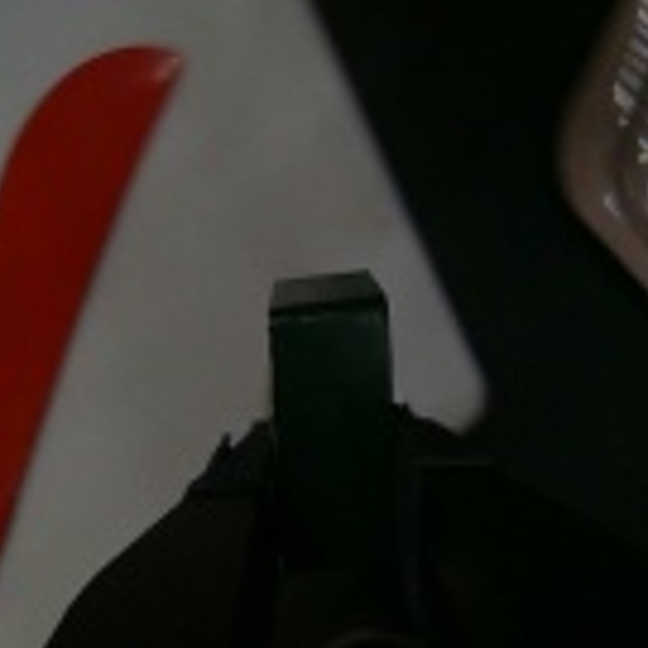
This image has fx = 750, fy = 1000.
the red knife at (36,309) observed depth ... 237mm.
estimated 3D distance, the red knife at (36,309) to the point at (208,189) ... 64mm.
closer one (the point at (492,607), the point at (208,189)) ... The point at (492,607).
distance camera to the point at (496,391) ... 219mm.
camera range to the point at (228,223) ... 226mm.
distance camera to the point at (578,463) ... 216mm.
the point at (26,386) depth (from camera) ... 239mm.
